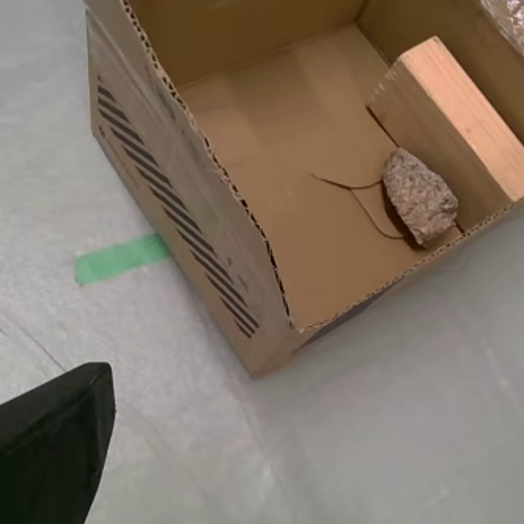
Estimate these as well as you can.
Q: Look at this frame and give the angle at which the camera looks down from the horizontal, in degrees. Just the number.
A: 65
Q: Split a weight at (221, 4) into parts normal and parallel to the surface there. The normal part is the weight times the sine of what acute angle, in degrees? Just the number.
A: 0
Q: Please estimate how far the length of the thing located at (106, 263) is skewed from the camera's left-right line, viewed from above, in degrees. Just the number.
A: 25
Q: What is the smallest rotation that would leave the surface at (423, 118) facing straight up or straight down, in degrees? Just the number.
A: 89
